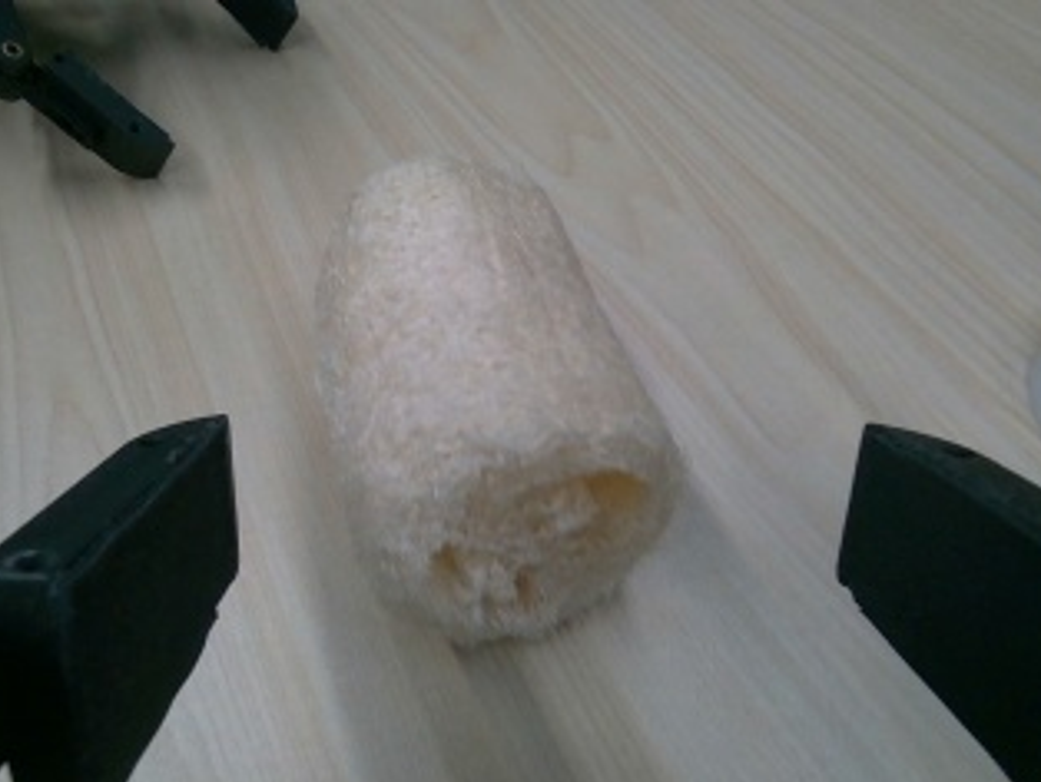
[request] Planning a pinch grasp: is the pale tan loofah sponge narrower than the 10 centimetres finger gap?
[reply] yes
[request] Length of the pale tan loofah sponge in centimeters?
[reply] 10.0 centimetres
